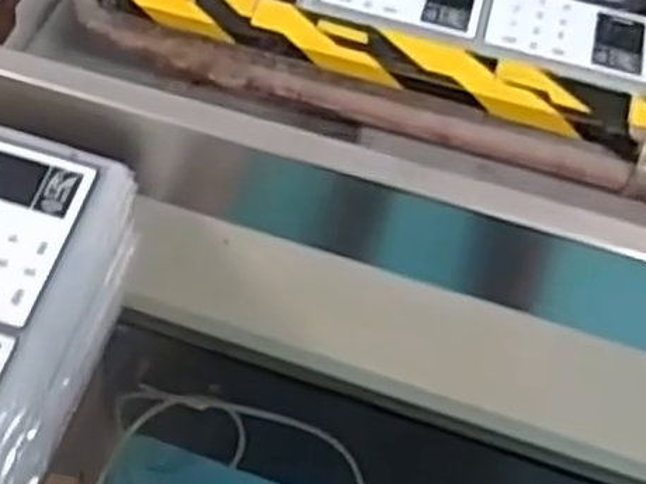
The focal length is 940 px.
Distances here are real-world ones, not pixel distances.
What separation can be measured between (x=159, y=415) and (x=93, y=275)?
0.641 meters

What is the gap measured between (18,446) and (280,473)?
0.752 metres

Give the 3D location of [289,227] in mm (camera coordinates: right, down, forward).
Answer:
(-60, -24, 1543)

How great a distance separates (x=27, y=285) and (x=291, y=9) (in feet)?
1.272

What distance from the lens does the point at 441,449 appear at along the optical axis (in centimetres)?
127.2

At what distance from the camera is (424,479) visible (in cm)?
128.1

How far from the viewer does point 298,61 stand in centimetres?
86.3

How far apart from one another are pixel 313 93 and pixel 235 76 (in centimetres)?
7.4

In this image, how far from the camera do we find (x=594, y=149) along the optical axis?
849mm

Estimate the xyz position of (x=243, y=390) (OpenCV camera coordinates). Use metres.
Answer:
(-0.113, 0.202, 1.284)

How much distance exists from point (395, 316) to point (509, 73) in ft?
0.952

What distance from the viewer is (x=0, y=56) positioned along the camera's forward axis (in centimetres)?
71.4

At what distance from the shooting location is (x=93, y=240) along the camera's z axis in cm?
66.5

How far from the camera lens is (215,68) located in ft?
2.847

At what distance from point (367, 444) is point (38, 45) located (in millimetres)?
675

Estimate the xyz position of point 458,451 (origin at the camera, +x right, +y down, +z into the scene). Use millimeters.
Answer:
(165, 269, 1273)

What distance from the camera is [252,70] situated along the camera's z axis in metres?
0.865

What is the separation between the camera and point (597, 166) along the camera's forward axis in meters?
0.851
